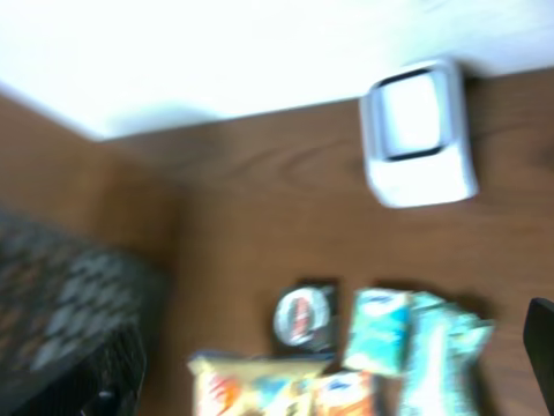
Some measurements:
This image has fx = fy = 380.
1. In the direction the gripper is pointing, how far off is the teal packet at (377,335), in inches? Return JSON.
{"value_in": 7.4}
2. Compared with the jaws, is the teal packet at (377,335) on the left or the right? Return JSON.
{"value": "right"}
